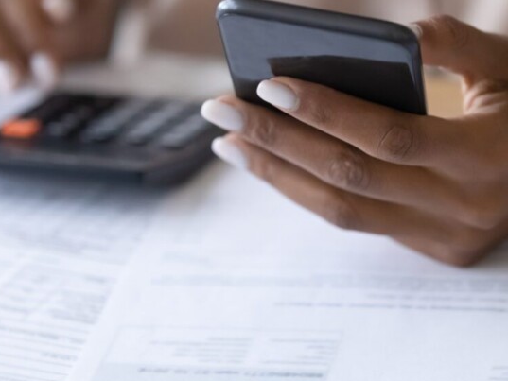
Compute the depth of the black smartphone seen at (322, 51) in camera coordinates. Use centimetres.

50.7 cm

What's the camera's distance to the black calculator seen at (96, 138), in centimetres?

67.8 cm

